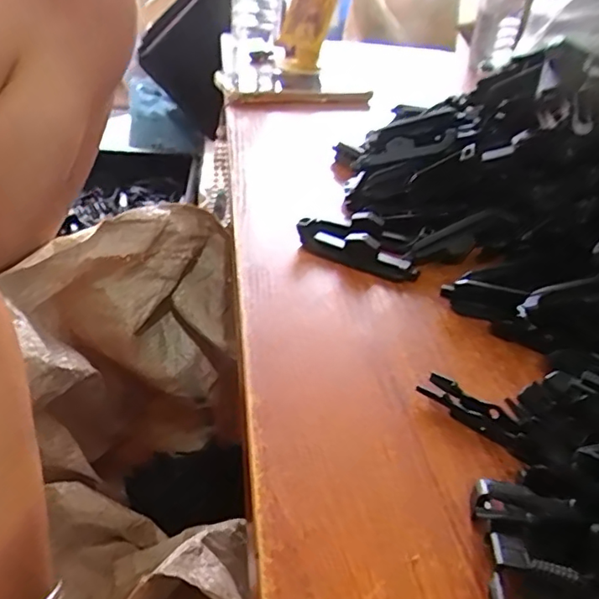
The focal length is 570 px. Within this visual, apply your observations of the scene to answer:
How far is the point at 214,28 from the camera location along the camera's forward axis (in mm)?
1082

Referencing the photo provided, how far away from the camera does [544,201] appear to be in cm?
33.6

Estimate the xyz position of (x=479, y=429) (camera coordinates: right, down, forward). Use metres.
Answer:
(0.072, 0.052, 0.228)

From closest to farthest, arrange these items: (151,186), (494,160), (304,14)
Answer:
1. (494,160)
2. (304,14)
3. (151,186)

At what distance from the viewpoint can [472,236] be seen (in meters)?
0.34

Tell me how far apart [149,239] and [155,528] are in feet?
0.67

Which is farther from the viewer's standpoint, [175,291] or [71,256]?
[175,291]

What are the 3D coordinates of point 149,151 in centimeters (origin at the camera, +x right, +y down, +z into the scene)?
(-34.6, -34.3, 131.2)

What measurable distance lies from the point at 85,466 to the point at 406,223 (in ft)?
0.86

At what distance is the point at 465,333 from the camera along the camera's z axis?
0.28 metres

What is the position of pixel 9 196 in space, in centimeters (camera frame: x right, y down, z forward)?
(-16.6, -5.9, 32.5)

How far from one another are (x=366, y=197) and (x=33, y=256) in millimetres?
212

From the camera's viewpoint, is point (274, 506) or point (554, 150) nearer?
point (274, 506)

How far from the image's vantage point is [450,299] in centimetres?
30.1

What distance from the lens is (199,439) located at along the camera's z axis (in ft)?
1.99

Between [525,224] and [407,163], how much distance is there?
0.280 ft

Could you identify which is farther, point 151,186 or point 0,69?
point 151,186

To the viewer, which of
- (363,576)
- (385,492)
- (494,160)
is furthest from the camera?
(494,160)

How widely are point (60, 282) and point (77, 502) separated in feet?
0.47

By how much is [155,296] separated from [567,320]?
0.976 feet

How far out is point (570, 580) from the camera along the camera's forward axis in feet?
0.51

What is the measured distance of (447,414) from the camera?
0.23 m

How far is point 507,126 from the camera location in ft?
1.42
